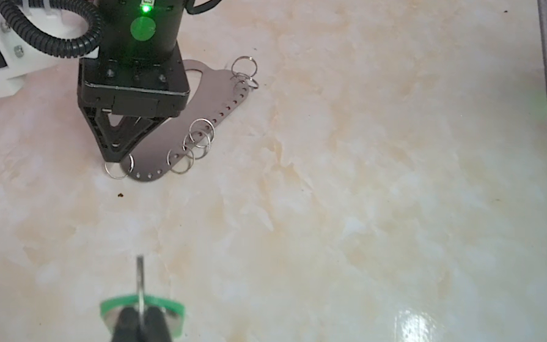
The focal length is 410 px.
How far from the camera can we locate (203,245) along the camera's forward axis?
0.316 m

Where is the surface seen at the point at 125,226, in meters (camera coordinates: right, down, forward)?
(-0.112, 0.041, 0.306)

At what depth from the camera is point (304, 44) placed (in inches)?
17.76

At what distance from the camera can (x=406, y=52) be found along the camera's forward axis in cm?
47.4

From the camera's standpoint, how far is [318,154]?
38.3 centimetres

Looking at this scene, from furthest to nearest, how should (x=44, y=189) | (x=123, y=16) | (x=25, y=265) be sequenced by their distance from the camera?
(x=44, y=189), (x=25, y=265), (x=123, y=16)

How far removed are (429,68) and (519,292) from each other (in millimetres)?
200

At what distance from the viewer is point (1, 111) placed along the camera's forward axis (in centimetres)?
32.5

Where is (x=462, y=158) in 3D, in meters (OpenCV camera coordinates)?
(0.147, -0.015, 0.416)

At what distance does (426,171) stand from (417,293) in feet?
0.331

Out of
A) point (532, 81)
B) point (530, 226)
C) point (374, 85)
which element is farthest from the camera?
point (532, 81)

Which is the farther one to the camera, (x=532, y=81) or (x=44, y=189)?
(x=532, y=81)

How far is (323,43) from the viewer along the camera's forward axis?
0.458 meters

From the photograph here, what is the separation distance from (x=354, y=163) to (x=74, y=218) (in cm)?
23.5

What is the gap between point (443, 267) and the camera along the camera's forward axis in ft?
1.176

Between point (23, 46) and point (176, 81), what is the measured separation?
0.325 ft

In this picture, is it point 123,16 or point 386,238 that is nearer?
point 123,16

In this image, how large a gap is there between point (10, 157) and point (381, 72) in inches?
14.26

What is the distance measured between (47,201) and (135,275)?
8.9cm

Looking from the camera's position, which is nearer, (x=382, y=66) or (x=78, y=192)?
(x=78, y=192)

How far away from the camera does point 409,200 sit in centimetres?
38.0

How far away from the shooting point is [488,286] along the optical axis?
359mm

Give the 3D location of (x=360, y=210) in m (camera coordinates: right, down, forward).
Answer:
(0.059, 0.026, 0.365)
